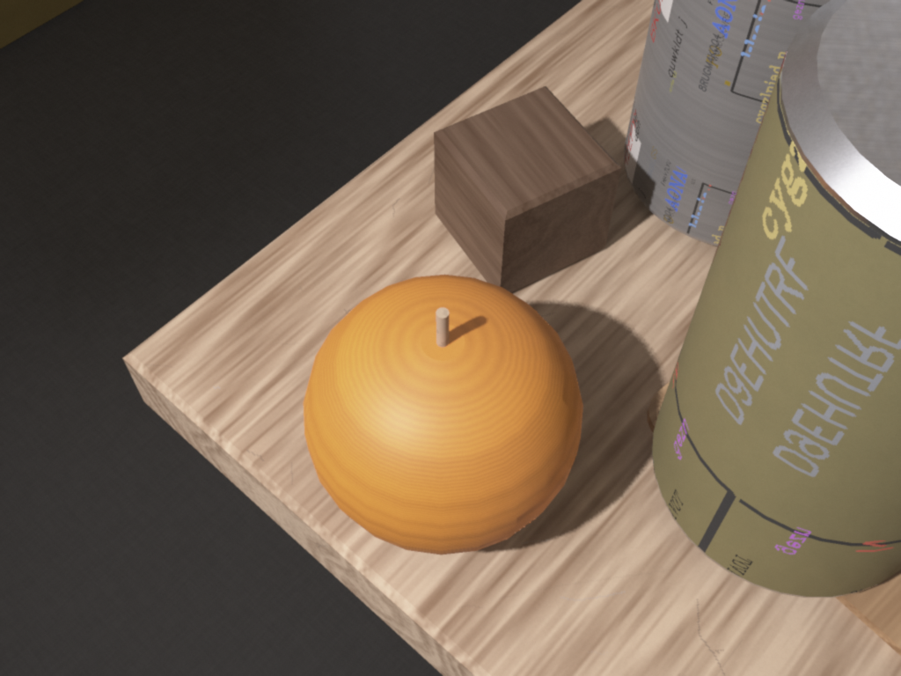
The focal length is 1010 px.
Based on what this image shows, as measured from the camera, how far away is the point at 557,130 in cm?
26.5

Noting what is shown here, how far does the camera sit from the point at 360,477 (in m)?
0.202

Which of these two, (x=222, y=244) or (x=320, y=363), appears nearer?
(x=320, y=363)

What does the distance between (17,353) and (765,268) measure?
46.74 inches

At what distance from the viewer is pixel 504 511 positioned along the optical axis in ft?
0.670

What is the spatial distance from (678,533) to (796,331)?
9.2 centimetres

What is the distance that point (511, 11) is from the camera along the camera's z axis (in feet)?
5.113

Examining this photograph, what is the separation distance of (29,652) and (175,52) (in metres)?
0.893

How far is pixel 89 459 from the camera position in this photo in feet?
3.691

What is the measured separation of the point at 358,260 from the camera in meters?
0.285

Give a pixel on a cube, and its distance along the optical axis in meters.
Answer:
[523,188], 0.253 meters

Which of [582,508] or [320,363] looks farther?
[582,508]

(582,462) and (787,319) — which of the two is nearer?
(787,319)

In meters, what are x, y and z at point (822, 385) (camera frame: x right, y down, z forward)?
(0.060, 0.008, 0.163)

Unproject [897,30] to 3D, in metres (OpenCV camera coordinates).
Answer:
(0.067, -0.046, 0.151)

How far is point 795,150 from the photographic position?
14.5 cm

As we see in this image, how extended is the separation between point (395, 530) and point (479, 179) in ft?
0.313

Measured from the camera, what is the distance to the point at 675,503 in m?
0.230
